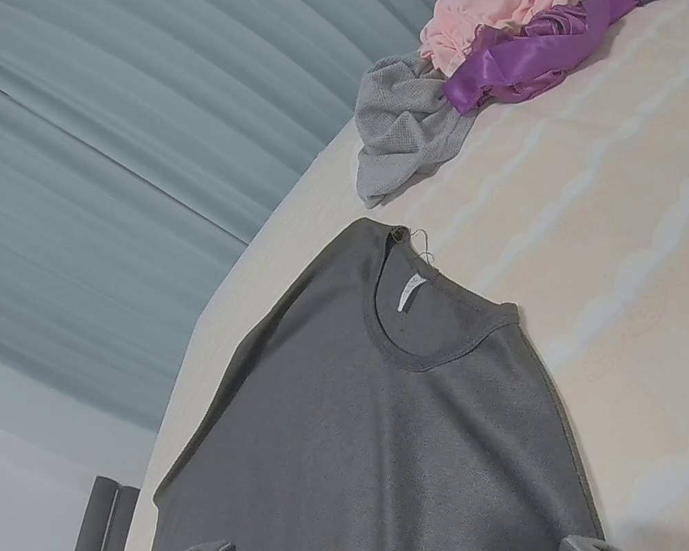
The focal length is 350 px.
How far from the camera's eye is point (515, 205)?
234mm

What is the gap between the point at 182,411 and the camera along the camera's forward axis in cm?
77.9

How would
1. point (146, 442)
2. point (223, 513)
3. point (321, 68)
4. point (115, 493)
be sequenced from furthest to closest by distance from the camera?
point (146, 442) → point (115, 493) → point (321, 68) → point (223, 513)

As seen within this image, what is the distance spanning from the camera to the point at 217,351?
2.532 feet

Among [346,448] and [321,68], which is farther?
[321,68]

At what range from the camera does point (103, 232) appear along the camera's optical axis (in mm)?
1670

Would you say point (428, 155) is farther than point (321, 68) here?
No

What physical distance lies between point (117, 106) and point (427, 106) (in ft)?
5.22

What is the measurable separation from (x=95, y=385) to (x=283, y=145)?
2.03 m

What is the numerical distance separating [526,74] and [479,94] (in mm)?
66

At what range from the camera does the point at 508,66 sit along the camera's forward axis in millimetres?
304

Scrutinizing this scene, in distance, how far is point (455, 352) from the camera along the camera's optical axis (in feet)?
0.62

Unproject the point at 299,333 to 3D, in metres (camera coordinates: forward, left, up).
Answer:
(0.394, 0.051, -0.063)

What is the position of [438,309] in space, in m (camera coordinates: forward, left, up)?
(0.228, -0.061, -0.021)

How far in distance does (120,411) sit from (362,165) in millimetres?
2716

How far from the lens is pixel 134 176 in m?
1.57

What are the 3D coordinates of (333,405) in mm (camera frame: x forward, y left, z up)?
(261, 9, -98)

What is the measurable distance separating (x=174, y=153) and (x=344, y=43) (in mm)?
841

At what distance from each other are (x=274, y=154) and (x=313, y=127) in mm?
200

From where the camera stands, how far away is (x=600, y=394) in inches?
4.57

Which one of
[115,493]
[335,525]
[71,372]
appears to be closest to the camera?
[335,525]

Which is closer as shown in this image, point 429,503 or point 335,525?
point 429,503

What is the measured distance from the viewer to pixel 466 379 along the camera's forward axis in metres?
0.17
